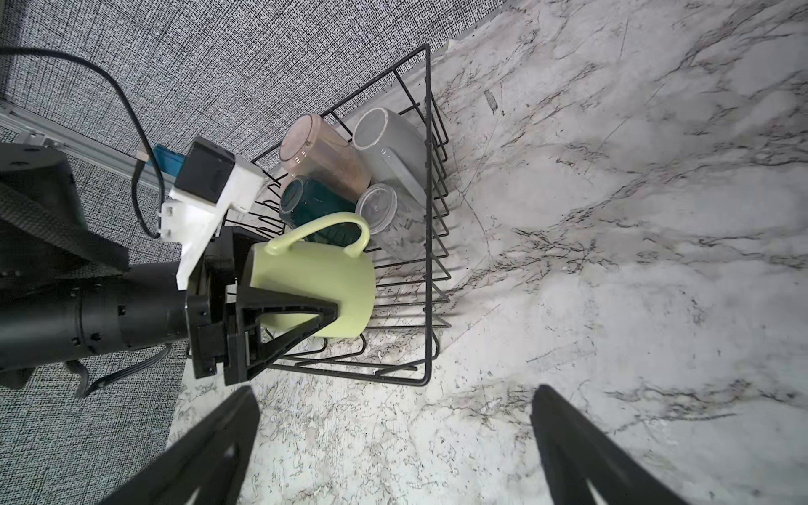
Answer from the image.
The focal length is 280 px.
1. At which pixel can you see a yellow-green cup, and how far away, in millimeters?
[349, 279], 247 mm
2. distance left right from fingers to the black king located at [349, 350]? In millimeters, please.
Black king not visible.
